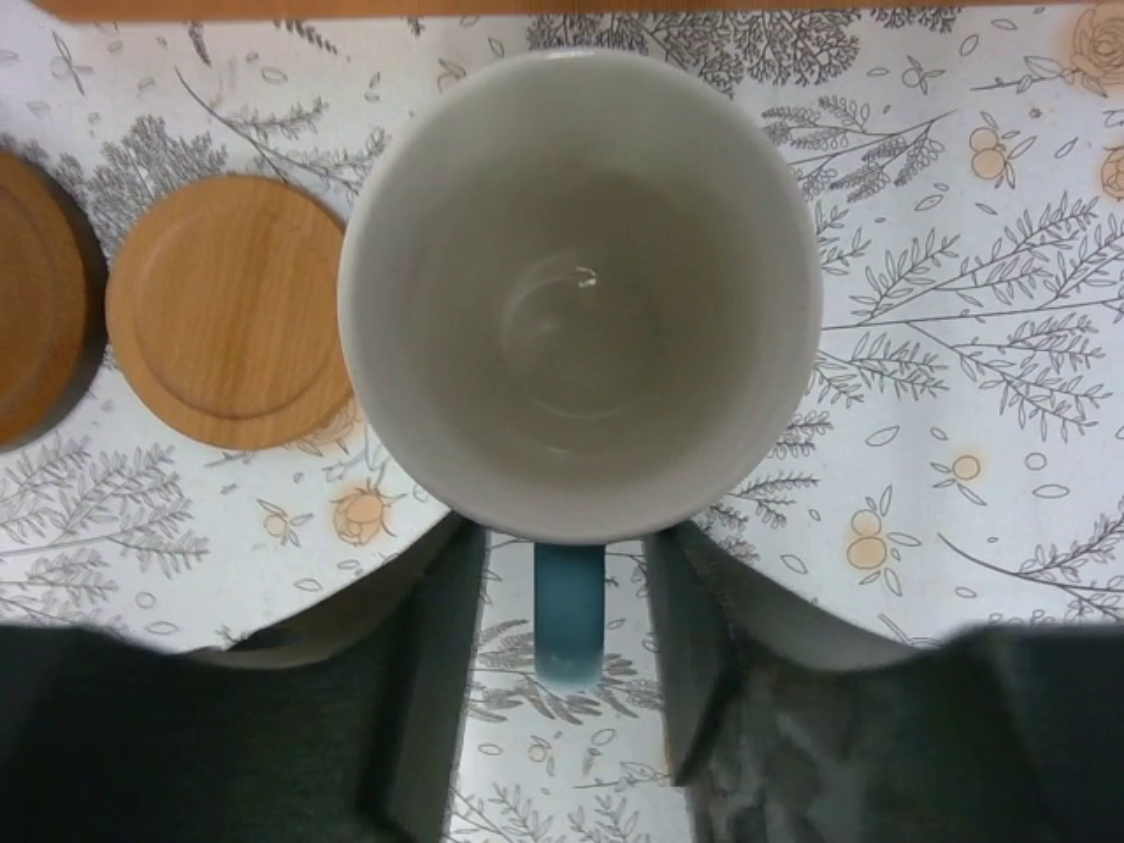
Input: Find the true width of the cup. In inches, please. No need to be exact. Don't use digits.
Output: three inches
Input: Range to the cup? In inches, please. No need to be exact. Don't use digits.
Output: six inches
